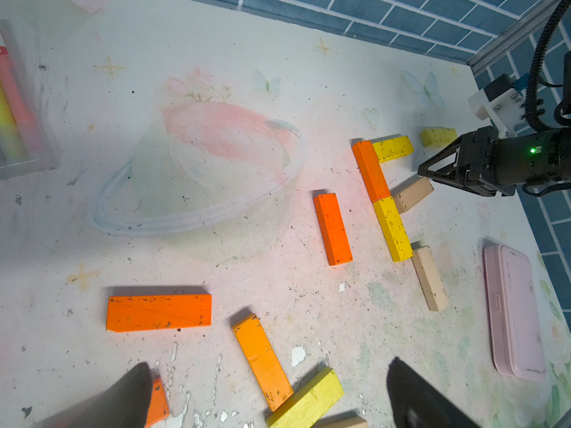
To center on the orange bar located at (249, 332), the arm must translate left.
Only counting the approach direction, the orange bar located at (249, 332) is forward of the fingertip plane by 11.4 centimeters.
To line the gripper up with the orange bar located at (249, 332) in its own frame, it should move 2.1 centimeters to the left and 11.5 centimeters down.
